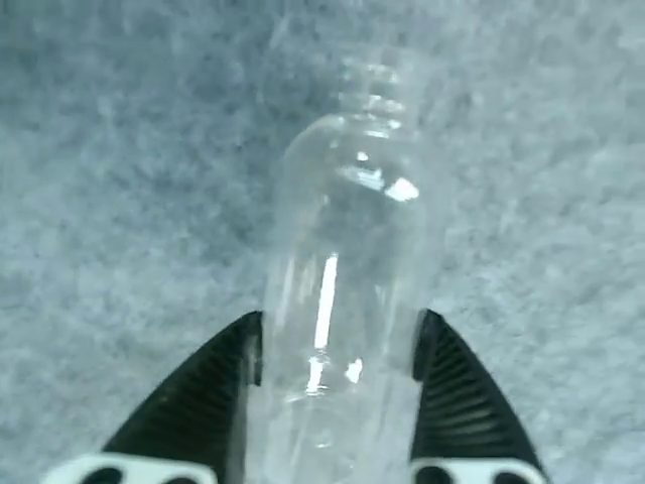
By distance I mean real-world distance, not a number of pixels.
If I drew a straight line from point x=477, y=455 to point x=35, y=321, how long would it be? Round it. approximately 13 cm
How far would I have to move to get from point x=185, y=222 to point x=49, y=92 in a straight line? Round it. approximately 5 cm
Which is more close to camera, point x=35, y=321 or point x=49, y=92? point x=49, y=92
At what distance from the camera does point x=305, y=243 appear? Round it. approximately 13 cm
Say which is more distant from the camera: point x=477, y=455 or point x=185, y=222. point x=185, y=222
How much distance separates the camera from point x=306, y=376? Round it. approximately 14 cm
